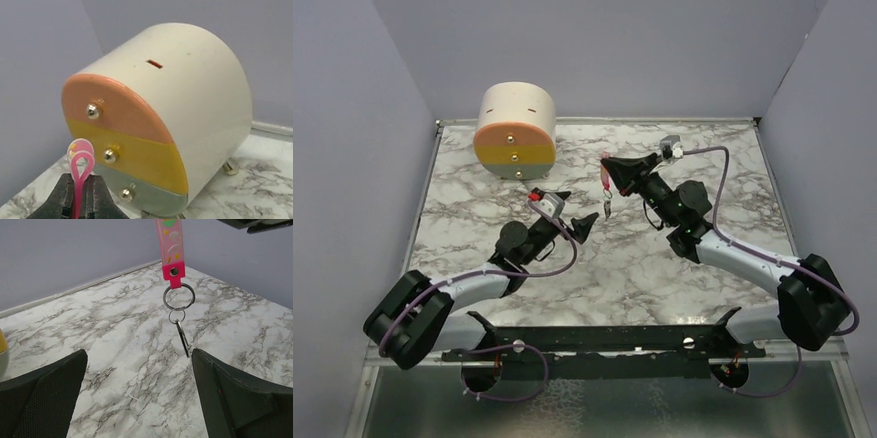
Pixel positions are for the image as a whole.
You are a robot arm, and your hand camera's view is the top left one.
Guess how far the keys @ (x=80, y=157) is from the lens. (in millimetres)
approximately 137 mm
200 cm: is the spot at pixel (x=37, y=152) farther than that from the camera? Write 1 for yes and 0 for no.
0
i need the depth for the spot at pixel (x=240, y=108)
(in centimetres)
approximately 49.2 cm
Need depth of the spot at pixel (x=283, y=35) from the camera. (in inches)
approximately 22.3 in
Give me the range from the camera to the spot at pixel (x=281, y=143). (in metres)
approximately 0.611 m
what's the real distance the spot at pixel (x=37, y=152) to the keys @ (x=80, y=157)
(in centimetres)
approximately 68.2 cm
